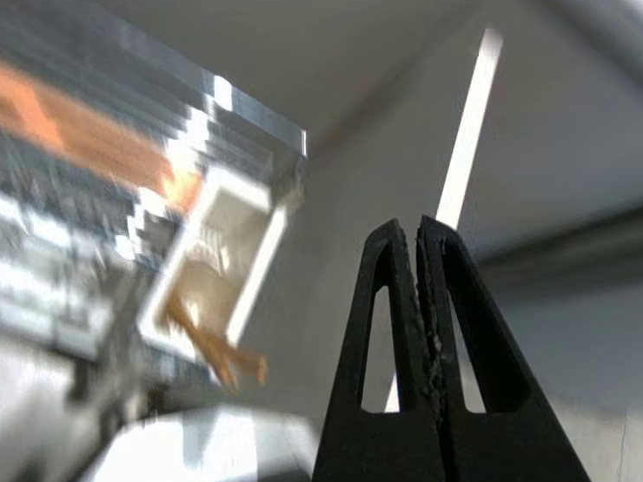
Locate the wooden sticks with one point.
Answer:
(215, 348)

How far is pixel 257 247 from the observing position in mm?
535

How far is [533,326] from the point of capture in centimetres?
87.6

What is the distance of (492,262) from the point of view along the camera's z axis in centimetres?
92.3

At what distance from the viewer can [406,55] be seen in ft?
1.87

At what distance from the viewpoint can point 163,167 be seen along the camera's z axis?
52.0cm
